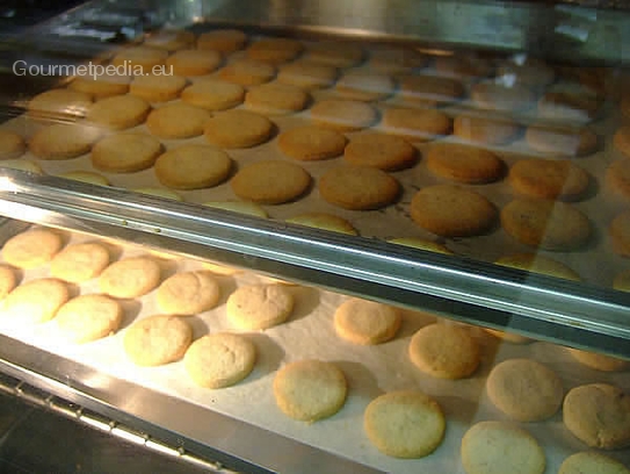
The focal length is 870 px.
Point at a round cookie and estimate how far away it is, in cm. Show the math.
Position in the image: (453, 210)
Opposite edges: (411, 205), (495, 217)
Span in the image = √((495 − 411)² + (217 − 205)²) = 85 px
Actual span ≈ 5.1 cm
Distance from the camera = focal length × actual span ÷ span in the image = 870 × 5.1 ÷ 85 = 52.2 cm
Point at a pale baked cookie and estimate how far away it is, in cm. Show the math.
Position in the image: (545, 224)
Opposite edges: (501, 215), (591, 234)
Span in the image = √((591 − 501)² + (234 − 215)²) = 92 px
Actual span ≈ 5.1 cm
Distance from the camera = focal length × actual span ÷ span in the image = 870 × 5.1 ÷ 92 = 48.2 cm
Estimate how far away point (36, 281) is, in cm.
56.3
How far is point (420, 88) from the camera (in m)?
0.620
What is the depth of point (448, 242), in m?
0.502
